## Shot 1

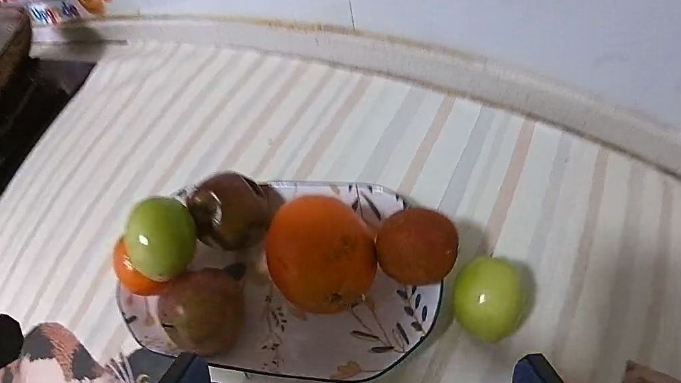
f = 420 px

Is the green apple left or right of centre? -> left
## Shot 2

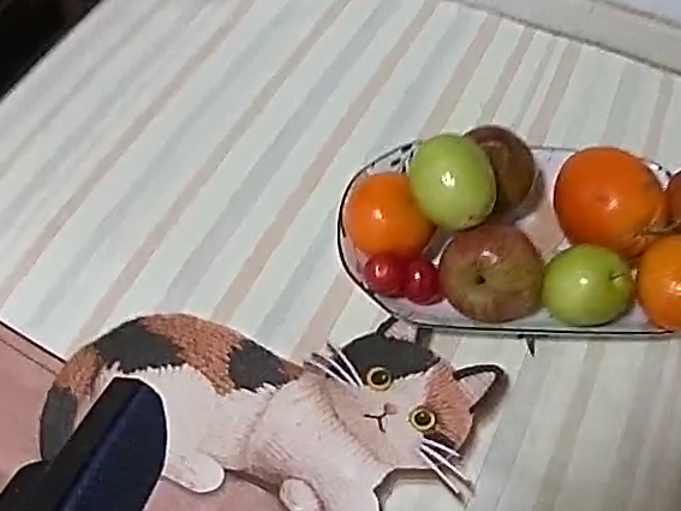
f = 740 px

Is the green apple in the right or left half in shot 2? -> right
